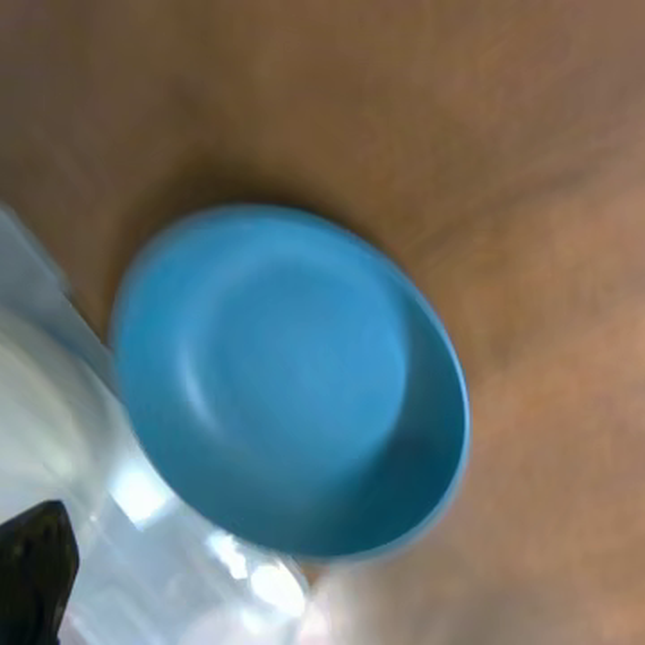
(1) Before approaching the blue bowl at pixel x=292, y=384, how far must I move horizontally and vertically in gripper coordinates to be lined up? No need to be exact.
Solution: 4 centimeters to the left, 11 centimeters down
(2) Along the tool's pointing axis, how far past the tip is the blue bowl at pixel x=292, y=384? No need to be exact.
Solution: 24 centimeters
